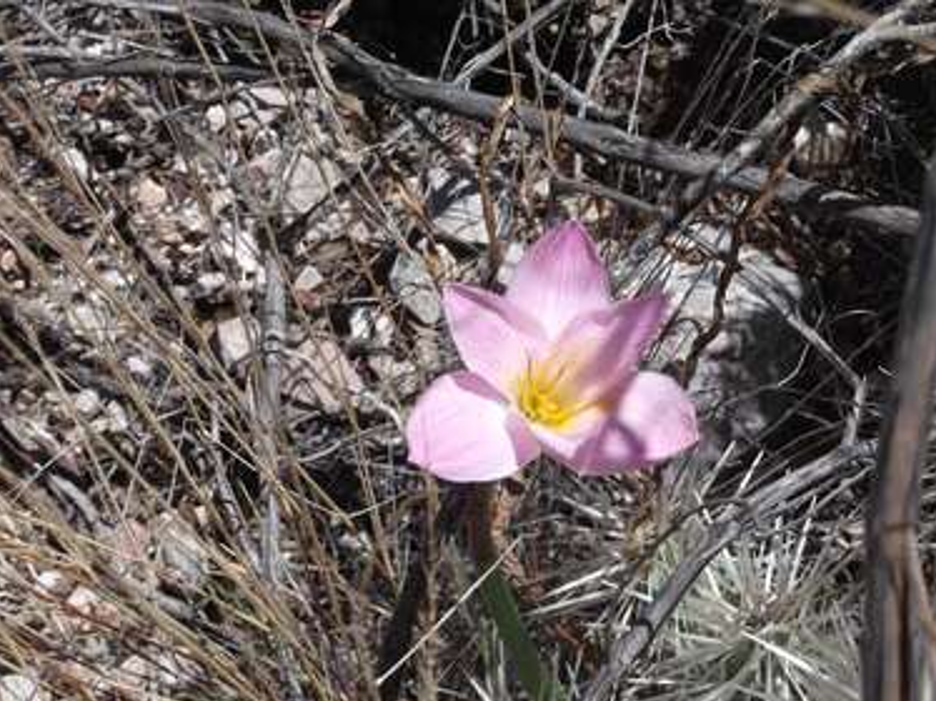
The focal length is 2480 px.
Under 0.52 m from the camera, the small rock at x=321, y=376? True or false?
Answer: False.
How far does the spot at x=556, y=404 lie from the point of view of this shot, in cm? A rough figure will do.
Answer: That's 56 cm.
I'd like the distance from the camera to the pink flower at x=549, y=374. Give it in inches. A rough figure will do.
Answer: It's about 22 in away.
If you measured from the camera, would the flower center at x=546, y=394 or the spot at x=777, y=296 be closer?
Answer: The flower center at x=546, y=394 is nearer the lens.
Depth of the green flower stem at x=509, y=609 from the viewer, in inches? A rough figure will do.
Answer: The green flower stem at x=509, y=609 sits about 22 in away.
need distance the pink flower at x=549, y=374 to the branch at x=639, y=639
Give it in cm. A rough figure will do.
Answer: It comes to 7 cm.
